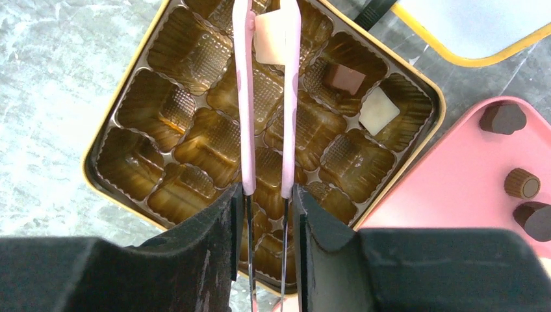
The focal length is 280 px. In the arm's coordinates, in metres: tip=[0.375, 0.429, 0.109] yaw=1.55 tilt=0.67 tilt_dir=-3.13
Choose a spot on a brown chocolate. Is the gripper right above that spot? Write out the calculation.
Brown chocolate: pixel (503, 117)
Going straight down, the gripper lands at: (276, 157)
Offset right in the picture ≈ 0.175 m
Offset up in the picture ≈ 0.034 m
Picture right, in the arm's axes = (cos(yaw), sin(yaw)) = (cos(1.55), sin(1.55)) = (0.021, 1.000)
Picture up, in the arm's axes = (-sin(yaw), cos(yaw)) = (-1.000, 0.021)
Move = offset right × picture right + offset up × picture up = 0.175 × (0.021, 1.000) + 0.034 × (-1.000, 0.021) = (-0.030, 0.176) m
New position = tip + move = (0.375, 0.429) + (-0.030, 0.176) = (0.345, 0.605) m
Distance to move = √((-0.030)² + 0.176²) = 0.179 m
Lined up (within 0.02 m)? 0.179 ≥ 0.02, so no
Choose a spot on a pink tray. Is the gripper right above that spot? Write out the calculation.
Pink tray: pixel (448, 195)
Going straight down, the gripper lands at: (276, 157)
Offset right in the picture ≈ 0.151 m
Offset up in the picture ≈ -0.037 m
Picture right, in the arm's axes = (cos(yaw), sin(yaw)) = (cos(1.55), sin(1.55)) = (0.021, 1.000)
Picture up, in the arm's axes = (-sin(yaw), cos(yaw)) = (-1.000, 0.021)
Move = offset right × picture right + offset up × picture up = 0.151 × (0.021, 1.000) + (-0.037) × (-1.000, 0.021) = (0.040, 0.150) m
New position = tip + move = (0.375, 0.429) + (0.040, 0.150) = (0.415, 0.579) m
Distance to move = √(0.040² + 0.150²) = 0.155 m
Lined up (within 0.02 m)? 0.155 ≥ 0.02, so no
